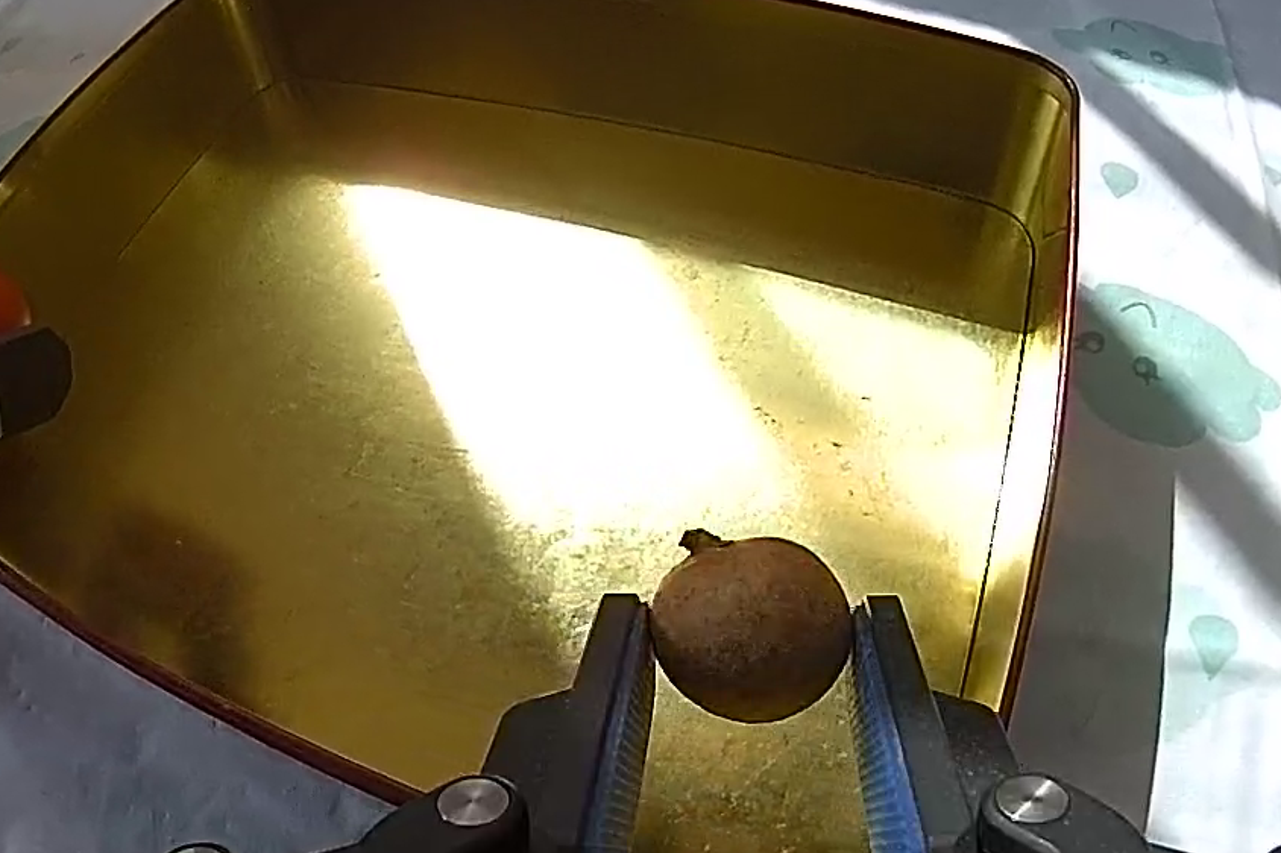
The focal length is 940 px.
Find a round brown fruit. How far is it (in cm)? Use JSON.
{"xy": [747, 618], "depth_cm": 11.0}
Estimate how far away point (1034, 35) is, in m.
0.279
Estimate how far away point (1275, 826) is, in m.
0.141
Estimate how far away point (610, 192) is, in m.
0.229
